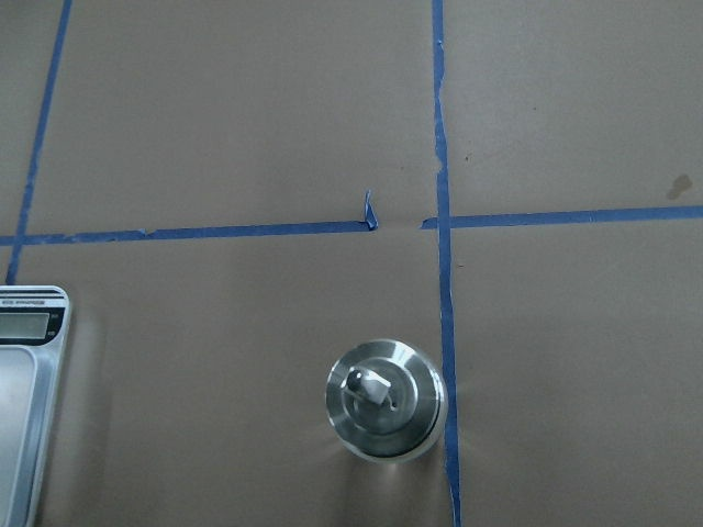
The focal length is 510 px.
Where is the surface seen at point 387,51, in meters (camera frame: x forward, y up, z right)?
(0.476, 0.198, 0.032)

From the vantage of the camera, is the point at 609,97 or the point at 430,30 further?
the point at 430,30

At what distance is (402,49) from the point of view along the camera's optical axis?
0.47 meters

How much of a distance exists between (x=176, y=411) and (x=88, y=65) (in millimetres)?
368

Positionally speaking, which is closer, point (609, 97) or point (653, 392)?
point (653, 392)

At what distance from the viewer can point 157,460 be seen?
399 millimetres

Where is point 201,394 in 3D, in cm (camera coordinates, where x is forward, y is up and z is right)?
(40.9, -10.7, -12.2)

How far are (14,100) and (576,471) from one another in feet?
2.04

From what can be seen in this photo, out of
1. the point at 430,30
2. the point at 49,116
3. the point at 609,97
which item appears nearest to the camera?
the point at 609,97

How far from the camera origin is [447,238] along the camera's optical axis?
1.364ft

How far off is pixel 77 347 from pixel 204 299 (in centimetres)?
11.9

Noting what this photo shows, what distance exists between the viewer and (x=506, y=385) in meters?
0.38

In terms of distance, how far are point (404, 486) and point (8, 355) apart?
32.9 cm

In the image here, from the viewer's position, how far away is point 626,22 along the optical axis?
447 millimetres

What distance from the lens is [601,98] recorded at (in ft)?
1.41

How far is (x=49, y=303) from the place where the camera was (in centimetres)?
42.7

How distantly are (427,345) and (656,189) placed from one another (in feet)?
0.72

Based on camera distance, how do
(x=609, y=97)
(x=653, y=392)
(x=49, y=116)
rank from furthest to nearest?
1. (x=49, y=116)
2. (x=609, y=97)
3. (x=653, y=392)

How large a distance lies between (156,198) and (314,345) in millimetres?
205

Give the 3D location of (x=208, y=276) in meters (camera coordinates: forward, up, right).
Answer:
(0.437, -0.012, -0.125)

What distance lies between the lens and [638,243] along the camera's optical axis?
0.39m

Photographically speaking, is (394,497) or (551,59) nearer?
(394,497)

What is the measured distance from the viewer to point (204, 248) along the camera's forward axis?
17.53 inches
